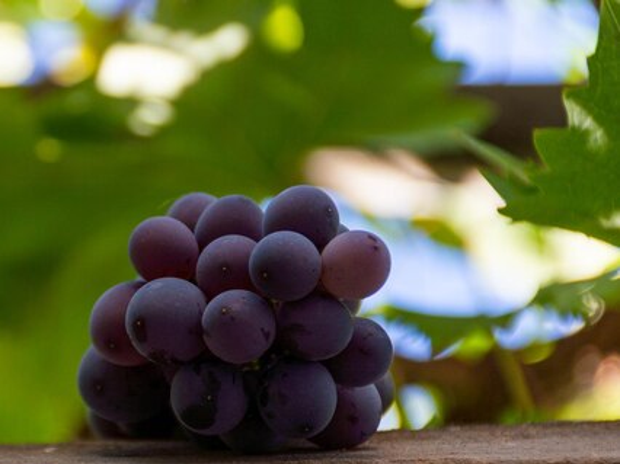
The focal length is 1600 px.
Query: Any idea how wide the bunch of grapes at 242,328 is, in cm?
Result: 7.0 centimetres.
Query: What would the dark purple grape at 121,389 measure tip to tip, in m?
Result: 0.022 metres.
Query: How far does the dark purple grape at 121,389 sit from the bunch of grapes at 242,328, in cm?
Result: 4.5 centimetres.
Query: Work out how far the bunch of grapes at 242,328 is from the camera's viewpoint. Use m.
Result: 0.341 metres.
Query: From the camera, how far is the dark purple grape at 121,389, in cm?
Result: 37.4 centimetres.
